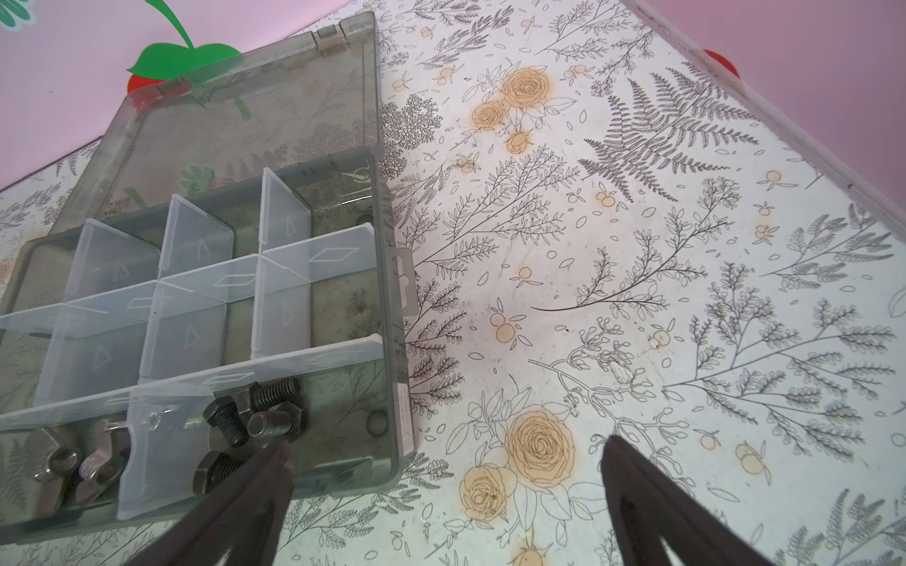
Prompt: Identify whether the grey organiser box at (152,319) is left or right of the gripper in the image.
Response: left

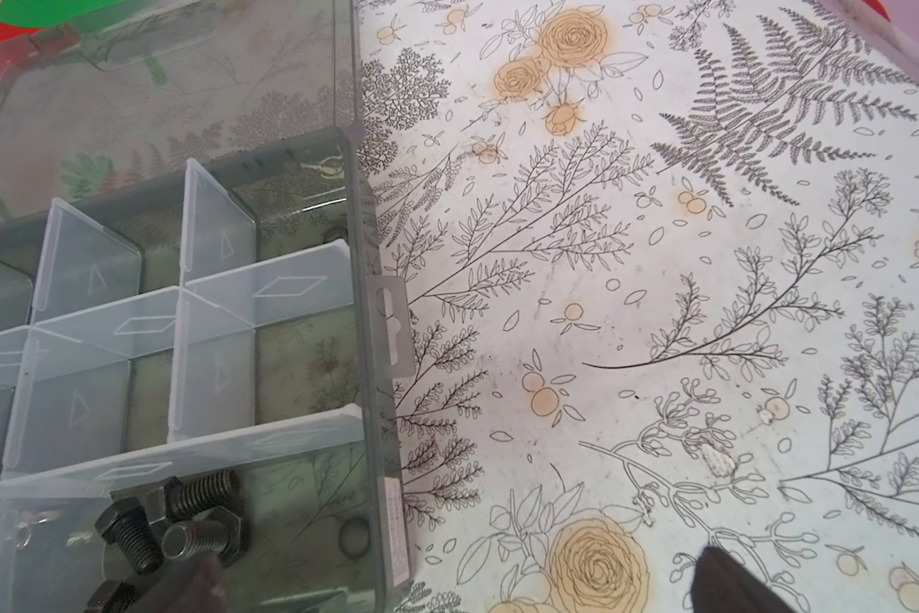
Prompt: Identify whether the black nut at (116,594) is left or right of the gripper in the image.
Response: left

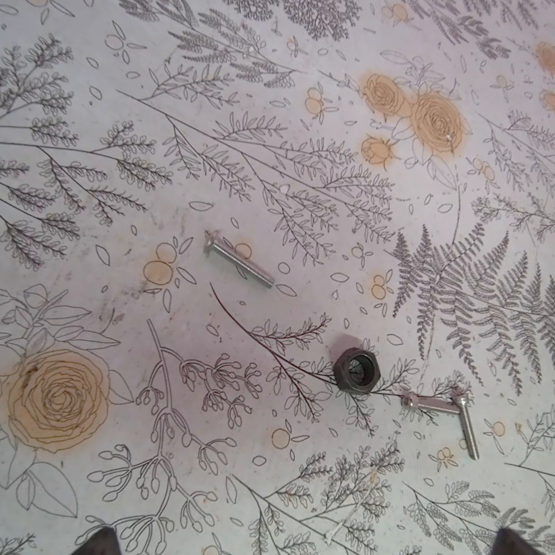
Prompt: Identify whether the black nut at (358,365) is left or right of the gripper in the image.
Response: right

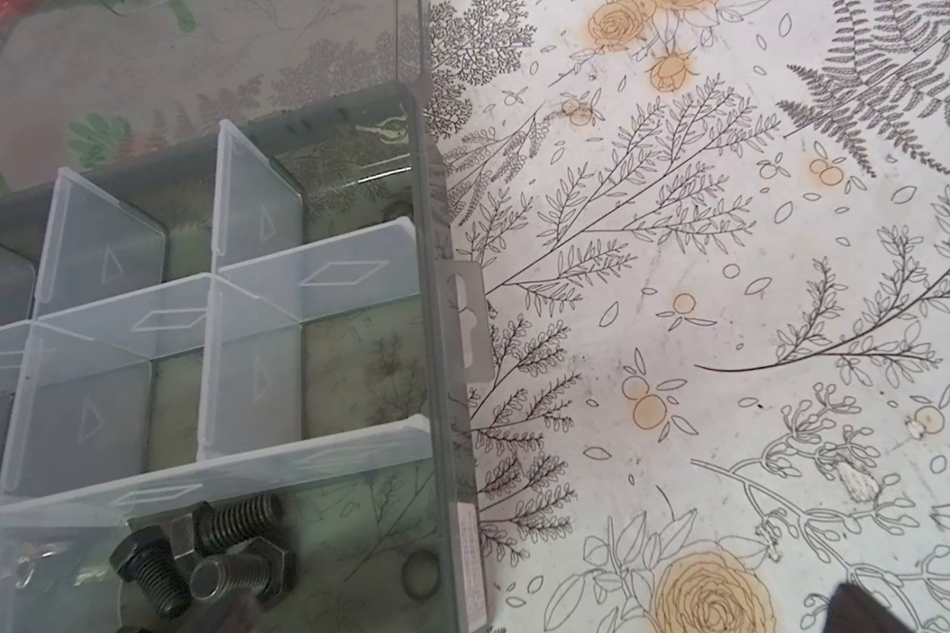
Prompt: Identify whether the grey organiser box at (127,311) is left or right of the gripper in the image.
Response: left

